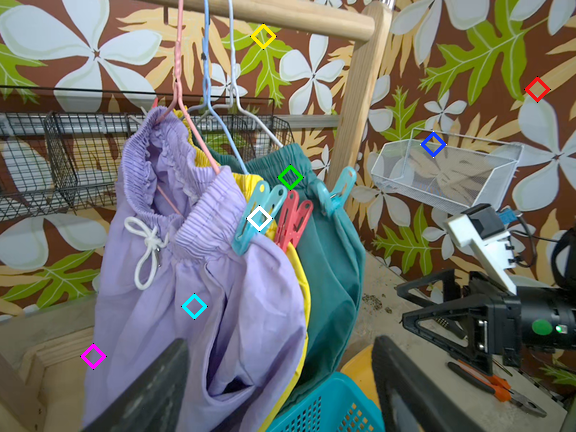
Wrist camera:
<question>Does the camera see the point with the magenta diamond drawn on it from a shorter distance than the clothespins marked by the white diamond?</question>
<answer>no</answer>
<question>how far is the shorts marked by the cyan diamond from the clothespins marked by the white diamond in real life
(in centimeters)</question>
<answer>11.5</answer>
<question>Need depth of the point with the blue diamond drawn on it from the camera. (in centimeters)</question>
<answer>67.5</answer>
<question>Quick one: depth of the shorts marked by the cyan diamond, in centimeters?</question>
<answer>22.5</answer>
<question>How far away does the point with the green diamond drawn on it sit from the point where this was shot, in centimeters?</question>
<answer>22.7</answer>
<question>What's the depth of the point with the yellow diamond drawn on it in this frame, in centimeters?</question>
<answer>56.8</answer>
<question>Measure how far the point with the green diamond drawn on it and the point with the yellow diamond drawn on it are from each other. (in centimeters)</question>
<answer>50.2</answer>
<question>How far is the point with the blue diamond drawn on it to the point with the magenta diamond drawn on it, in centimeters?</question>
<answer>83.9</answer>
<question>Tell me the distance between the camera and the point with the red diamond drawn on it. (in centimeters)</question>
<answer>48.9</answer>
